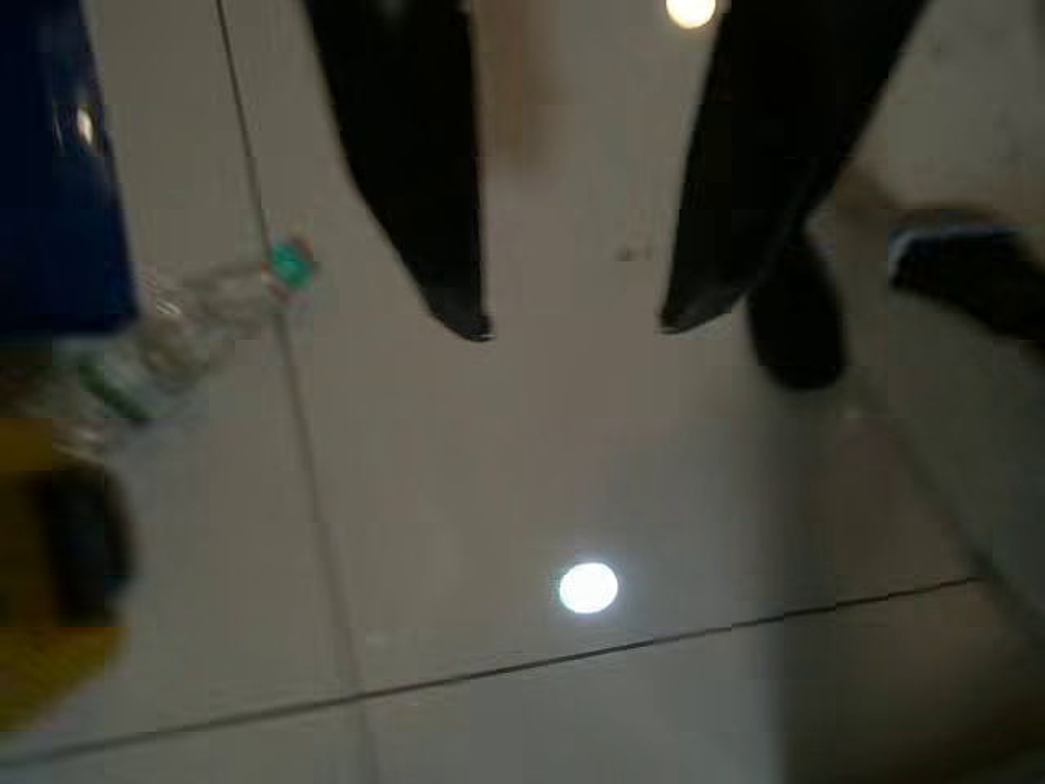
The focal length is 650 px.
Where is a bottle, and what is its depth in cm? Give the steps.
Position in the image: (128, 383)
Edges: (59, 439), (251, 265)
Size in the image = √((251 − 59)² + (439 − 265)²) = 259 px
Real size ≈ 16.0 cm
Distance = focal length × real size / size in the image = 650 × 16.0 / 259 = 40.2 cm
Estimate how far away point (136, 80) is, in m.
0.438
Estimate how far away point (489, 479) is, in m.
0.436
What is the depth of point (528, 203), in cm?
42.9
